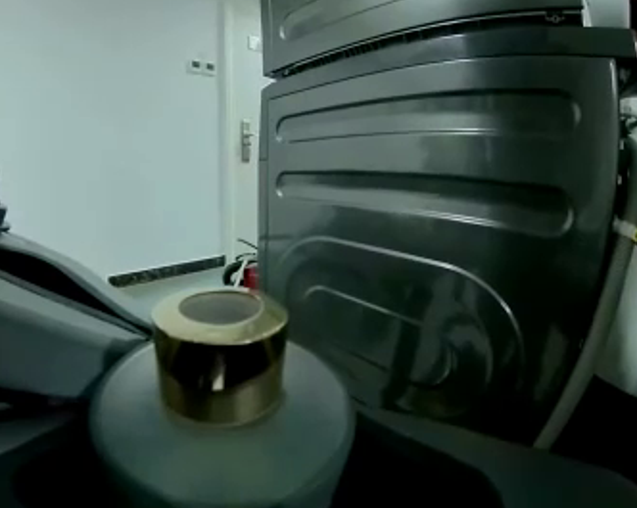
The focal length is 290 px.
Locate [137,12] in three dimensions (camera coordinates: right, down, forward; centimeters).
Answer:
(-101.0, -157.9, 128.8)

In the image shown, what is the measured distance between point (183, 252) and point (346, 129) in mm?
1775

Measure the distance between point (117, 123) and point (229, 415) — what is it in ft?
6.331

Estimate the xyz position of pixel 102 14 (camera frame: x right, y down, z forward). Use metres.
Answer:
(-1.155, -1.498, 1.130)

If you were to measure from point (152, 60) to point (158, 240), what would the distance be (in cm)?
120.5

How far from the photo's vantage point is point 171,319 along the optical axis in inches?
2.15

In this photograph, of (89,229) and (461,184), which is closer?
(461,184)

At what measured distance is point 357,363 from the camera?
0.442 meters

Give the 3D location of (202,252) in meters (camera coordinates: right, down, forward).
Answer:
(-0.837, -0.019, 1.997)

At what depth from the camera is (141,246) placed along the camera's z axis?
1624mm

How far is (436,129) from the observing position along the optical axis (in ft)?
1.073

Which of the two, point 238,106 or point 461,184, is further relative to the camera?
point 238,106

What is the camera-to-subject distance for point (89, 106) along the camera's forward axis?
1216 mm

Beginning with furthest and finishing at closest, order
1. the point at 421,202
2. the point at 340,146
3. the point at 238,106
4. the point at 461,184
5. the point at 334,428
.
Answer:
1. the point at 238,106
2. the point at 340,146
3. the point at 421,202
4. the point at 461,184
5. the point at 334,428

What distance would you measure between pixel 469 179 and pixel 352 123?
16.8cm

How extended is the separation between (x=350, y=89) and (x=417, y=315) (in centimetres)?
31.0

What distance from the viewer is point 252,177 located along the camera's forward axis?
2.236 meters

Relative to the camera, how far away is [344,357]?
1.507 feet

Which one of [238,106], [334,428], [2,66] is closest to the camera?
[334,428]

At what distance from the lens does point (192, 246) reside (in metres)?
1.927

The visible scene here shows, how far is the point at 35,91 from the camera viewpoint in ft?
3.146

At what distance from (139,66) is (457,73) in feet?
6.249

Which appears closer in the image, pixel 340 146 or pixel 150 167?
pixel 340 146
